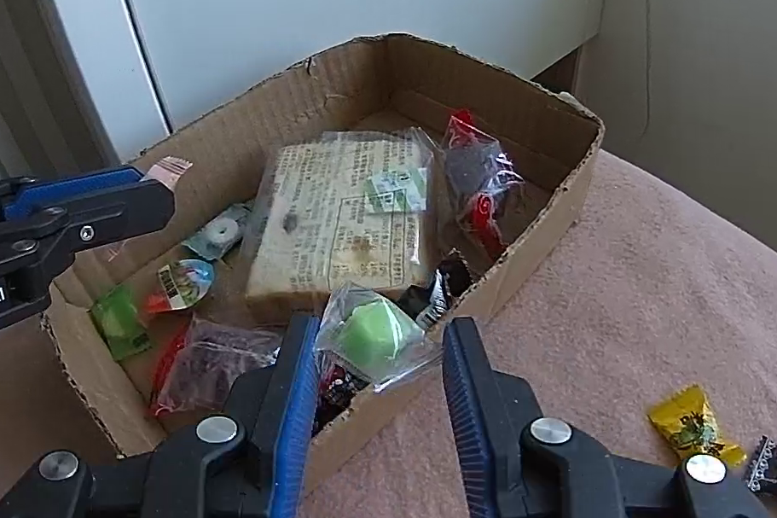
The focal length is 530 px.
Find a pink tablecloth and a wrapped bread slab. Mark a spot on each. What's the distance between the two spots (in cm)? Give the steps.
Pink tablecloth: at (715, 325), depth ≈ 22.3 cm
Wrapped bread slab: at (348, 223), depth ≈ 24.0 cm
Offset in the image plane ≈ 19.4 cm
Depth offset = 24.0 − 22.3 = 1.7 cm
Straight-line distance = √(offset in the image plane² + depth offset²) = √(19.4² + 1.7²) = 19.5 cm
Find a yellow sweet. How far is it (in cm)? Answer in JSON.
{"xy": [689, 423], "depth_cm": 18.4}
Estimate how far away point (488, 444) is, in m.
0.075
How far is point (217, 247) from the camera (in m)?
0.278
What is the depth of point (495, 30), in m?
0.523
